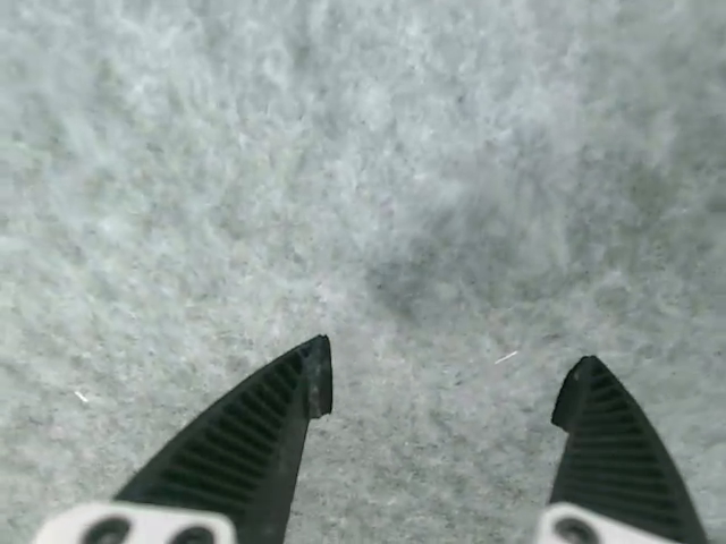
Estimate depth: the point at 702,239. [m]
0.132 m
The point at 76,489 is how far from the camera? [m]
0.177 m
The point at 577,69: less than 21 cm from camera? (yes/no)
Yes
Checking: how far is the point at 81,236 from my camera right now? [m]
0.136 m
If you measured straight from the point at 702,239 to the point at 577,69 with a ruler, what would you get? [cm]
5.6 cm
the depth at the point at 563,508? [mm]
75 mm
